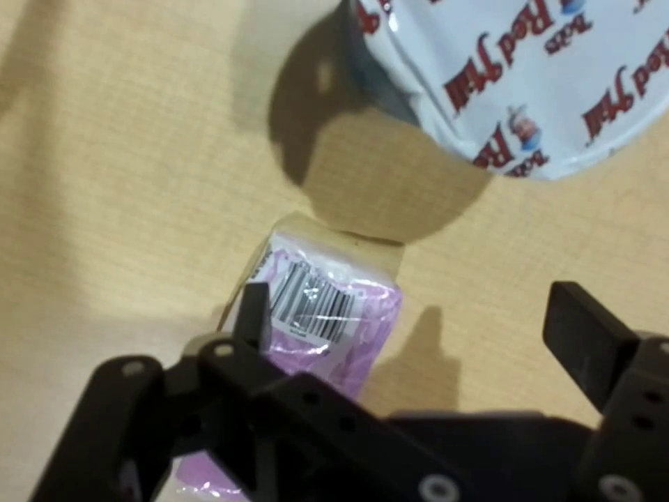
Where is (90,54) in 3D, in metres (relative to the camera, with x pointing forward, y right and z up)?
(0.184, -0.090, 0.072)

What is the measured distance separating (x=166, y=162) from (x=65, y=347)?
0.090m

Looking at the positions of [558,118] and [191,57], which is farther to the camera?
[191,57]

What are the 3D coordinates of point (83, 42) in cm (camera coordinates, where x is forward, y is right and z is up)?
(18.3, -9.1, 7.6)

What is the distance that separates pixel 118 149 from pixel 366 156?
0.098m

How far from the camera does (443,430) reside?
9.3cm

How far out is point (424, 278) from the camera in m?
0.231

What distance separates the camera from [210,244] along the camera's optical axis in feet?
0.690

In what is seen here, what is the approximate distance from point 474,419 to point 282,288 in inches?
4.48

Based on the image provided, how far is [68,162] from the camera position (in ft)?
0.632

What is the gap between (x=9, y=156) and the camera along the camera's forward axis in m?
0.188

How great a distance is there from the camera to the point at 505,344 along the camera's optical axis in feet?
0.812

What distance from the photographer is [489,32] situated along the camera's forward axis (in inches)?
4.88

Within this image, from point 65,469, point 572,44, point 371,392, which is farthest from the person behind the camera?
point 371,392

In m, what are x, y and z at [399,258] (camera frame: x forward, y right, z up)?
(0.226, 0.029, -0.003)

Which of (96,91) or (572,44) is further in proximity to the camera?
(96,91)

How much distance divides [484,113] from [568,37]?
0.027 m

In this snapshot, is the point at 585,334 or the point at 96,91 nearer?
the point at 585,334

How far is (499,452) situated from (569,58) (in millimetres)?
96

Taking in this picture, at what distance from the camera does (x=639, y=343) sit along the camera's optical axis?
0.128 metres

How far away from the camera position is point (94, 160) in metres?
0.194

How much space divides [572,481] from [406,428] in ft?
0.085

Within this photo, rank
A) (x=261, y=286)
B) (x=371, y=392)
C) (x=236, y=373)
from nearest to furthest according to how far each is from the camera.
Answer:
(x=236, y=373) < (x=261, y=286) < (x=371, y=392)
